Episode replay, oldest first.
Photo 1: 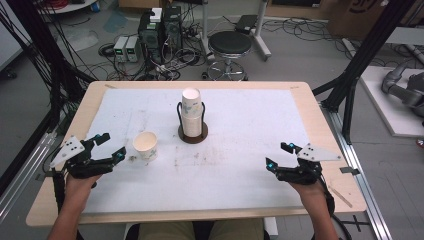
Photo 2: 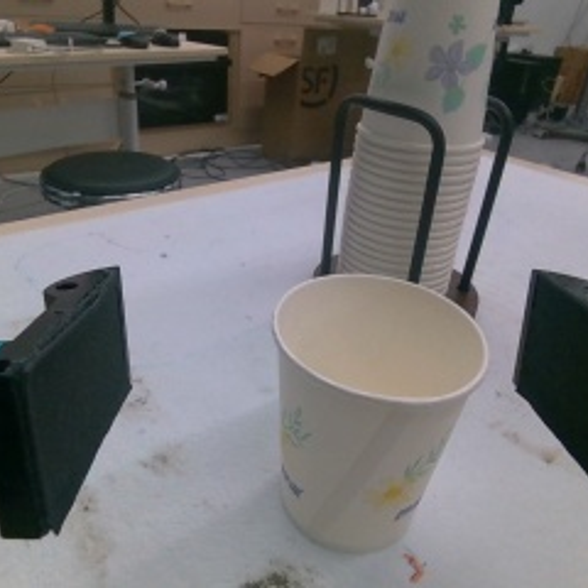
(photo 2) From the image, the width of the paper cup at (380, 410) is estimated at 56 mm.
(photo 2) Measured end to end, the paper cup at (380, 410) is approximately 96 mm.
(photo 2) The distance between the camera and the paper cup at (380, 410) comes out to 144 mm.
